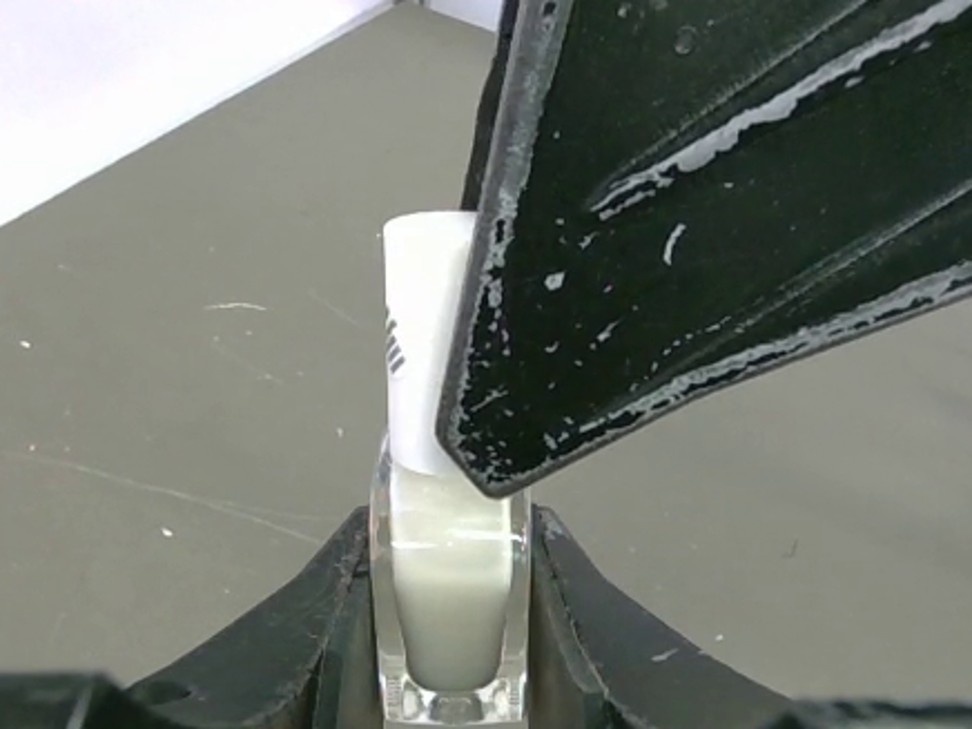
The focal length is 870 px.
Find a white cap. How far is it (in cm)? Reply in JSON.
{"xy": [426, 246], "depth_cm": 9.8}
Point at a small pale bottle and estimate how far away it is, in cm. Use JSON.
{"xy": [451, 580], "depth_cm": 10.7}
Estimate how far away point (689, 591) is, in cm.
45.4
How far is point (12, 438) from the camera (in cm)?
51.2
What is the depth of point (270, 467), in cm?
50.2
